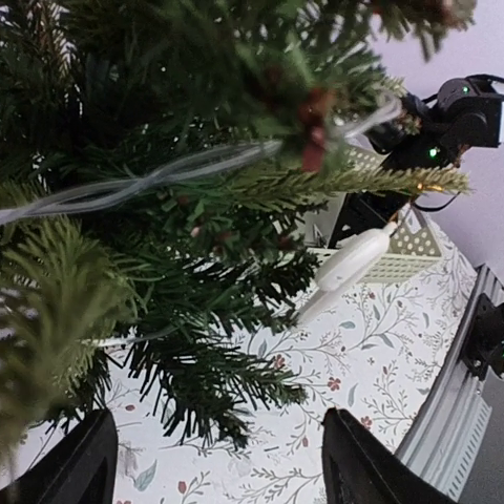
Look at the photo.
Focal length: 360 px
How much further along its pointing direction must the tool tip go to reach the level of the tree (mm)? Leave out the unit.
51
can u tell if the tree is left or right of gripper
left
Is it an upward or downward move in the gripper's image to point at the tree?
up
